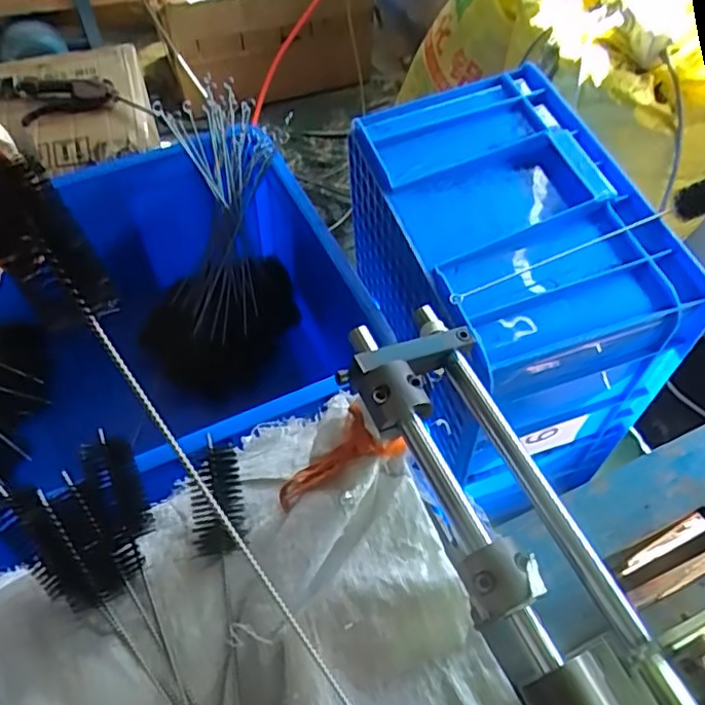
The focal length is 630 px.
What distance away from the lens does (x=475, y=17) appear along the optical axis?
3.949ft

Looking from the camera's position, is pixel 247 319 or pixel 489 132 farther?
pixel 247 319

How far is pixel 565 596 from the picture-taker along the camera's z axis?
0.441m

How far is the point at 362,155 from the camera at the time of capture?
0.787m

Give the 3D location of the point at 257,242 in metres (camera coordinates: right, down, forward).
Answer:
(-0.140, -0.163, 0.934)

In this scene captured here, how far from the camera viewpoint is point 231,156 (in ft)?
2.702

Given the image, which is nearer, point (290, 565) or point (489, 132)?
point (290, 565)

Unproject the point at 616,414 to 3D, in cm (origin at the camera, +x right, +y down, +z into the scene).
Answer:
(33.2, 7.9, 79.3)

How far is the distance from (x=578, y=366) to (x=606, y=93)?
45.7 centimetres

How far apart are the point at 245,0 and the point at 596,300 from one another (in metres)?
1.352

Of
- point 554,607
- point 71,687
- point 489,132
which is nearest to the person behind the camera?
point 71,687

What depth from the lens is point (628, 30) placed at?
88.3 cm

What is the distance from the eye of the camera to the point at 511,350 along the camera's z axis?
0.609 meters

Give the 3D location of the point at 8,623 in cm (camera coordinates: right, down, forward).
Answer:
(-22.1, 17.4, 40.2)

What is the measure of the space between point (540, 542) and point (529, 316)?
0.239 meters

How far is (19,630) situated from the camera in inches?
15.71

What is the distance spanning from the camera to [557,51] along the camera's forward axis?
2.982ft

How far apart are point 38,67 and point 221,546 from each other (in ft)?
2.793

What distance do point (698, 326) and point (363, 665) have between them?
1.564 ft

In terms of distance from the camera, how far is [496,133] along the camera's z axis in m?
0.767

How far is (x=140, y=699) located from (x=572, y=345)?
1.554ft

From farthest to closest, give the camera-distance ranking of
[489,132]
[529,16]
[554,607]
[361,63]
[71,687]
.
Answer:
1. [361,63]
2. [529,16]
3. [489,132]
4. [554,607]
5. [71,687]

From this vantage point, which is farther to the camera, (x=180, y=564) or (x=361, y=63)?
(x=361, y=63)
